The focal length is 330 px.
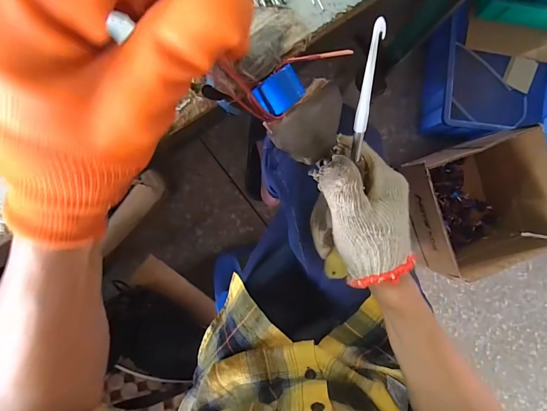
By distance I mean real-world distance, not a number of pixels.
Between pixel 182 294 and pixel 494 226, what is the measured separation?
3.136ft

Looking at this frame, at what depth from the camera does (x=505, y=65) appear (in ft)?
3.376

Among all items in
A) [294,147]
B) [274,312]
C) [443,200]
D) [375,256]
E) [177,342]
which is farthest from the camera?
[443,200]

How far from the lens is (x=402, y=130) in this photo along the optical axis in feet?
3.355

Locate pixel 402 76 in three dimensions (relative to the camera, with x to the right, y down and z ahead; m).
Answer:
(0.385, -0.380, 0.949)

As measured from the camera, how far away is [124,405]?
712 mm

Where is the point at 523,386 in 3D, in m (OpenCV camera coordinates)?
(0.852, 0.616, 1.027)

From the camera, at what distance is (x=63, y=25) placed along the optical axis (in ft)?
0.406

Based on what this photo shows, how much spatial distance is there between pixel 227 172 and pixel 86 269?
0.772 metres

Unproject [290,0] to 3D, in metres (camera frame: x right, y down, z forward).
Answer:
(0.015, -0.168, 0.273)

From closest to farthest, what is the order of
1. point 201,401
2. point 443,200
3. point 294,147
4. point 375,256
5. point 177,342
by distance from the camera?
point 294,147
point 375,256
point 201,401
point 177,342
point 443,200

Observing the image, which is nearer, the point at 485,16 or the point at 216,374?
the point at 216,374

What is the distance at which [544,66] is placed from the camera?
3.332ft

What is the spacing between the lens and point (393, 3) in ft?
2.338

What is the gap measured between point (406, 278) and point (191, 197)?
2.605ft

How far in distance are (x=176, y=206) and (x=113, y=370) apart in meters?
0.440

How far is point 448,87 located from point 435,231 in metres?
0.401

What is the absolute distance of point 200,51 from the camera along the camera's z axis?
137 mm

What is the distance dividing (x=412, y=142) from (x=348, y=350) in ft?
2.707

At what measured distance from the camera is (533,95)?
3.334ft

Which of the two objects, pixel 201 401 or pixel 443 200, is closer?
pixel 201 401

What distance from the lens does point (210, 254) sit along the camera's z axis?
0.998 metres

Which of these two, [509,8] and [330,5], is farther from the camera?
[509,8]
